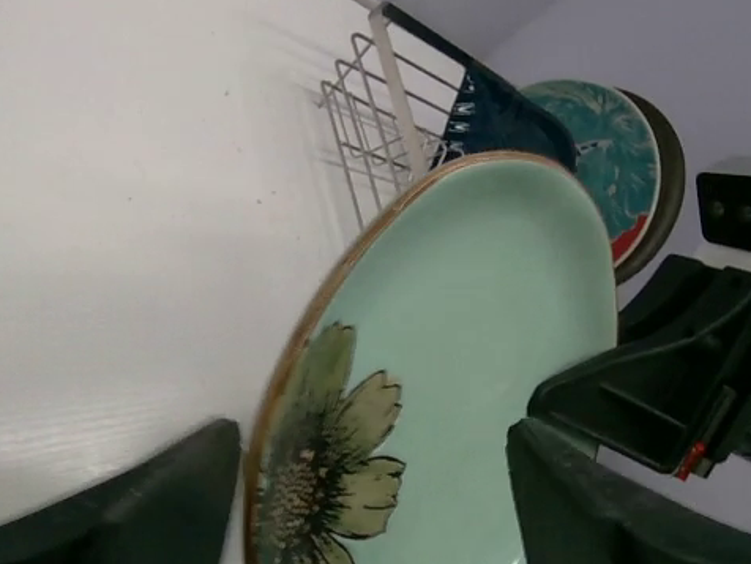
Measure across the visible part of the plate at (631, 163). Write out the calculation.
True size ~ 17.2 cm
Edge pixels: (583, 81), (663, 241)
Size in the image = sqrt((663 - 583)**2 + (241 - 81)**2) = 179 px
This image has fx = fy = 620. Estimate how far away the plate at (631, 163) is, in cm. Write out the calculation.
Depth = focal length * true size / size in the image = 620 * 17.2 / 179 = 59.6 cm
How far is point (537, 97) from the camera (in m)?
0.616
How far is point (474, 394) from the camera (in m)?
0.229
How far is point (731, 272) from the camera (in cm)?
28.4
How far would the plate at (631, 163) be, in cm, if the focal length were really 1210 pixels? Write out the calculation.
Depth = focal length * true size / size in the image = 1210 * 17.2 / 179 = 116.3 cm
